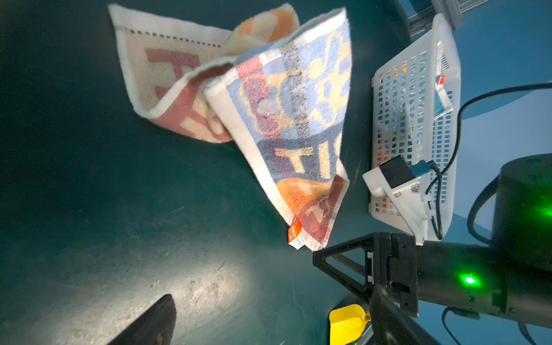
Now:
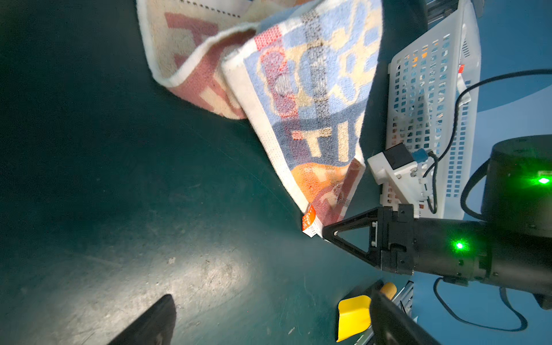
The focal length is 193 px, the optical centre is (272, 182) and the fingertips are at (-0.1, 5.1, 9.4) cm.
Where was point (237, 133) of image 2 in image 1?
[220, 156]
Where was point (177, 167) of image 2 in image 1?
[159, 192]
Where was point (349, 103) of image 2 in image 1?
[327, 125]
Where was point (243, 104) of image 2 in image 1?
[226, 125]
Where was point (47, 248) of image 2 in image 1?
[29, 280]
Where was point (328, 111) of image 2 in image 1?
[308, 133]
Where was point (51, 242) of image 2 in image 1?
[33, 274]
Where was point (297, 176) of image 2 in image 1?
[282, 189]
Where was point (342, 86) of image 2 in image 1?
[321, 110]
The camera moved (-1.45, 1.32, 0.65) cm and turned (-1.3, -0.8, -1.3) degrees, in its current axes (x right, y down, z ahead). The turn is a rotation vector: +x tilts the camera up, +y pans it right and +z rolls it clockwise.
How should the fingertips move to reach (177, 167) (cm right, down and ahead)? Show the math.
Match in image 1: (159, 192)
Lens distortion: small
Corrected for the turn = (159, 192) rotated by (1.3, 0.8, 1.3) degrees = (163, 185)
Parallax in y = 185 - 167 = 18 px
Pixels from centre = 185 - 182 = 3 px
Depth = (focal length * move down - pixels from centre * move ahead) / parallax = (193 * 1.32 - 3 * 0.65) / 18 = (254.76 - 1.95) / 18 = 252.81 / 18 = 14.0 cm
Right of the camera = (x - centre x) * depth / focal length = (177 - 272) * 14.0 / 193 = -6.9 cm
Down from the camera = (y - centre y) * depth / focal length = (167 - 182) * 14.0 / 193 = -1.1 cm
From the fingertips = (right, down, depth) - fingertips = (-6.9, -1.1, 14.0) - (-0.1, 5.1, 9.4) = (-6.8, -6.2, 4.6) cm
Between the fingers? no
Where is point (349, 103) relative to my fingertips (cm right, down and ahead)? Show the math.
Match in image 1: (327, 125)
Lens distortion: small
Corrected for the turn = (327, 125) rotated by (1.3, 0.8, 1.3) degrees = (332, 121)
Parallax in y = 121 - 103 = 18 px
Pixels from centre = 121 - 182 = -61 px
Depth = (focal length * move down - pixels from centre * move ahead) / parallax = (193 * 1.32 - (-61) * 0.65) / 18 = (254.76 - (-39.65)) / 18 = 294.41 / 18 = 16.4 cm
Right of the camera ≈ 6.5 cm
Down from the camera ≈ -6.3 cm
From the fingertips = (right, down, depth) - fingertips = (6.5, -6.3, 16.4) - (-0.1, 5.1, 9.4) = (6.6, -11.4, 7.0) cm
Between the fingers? no
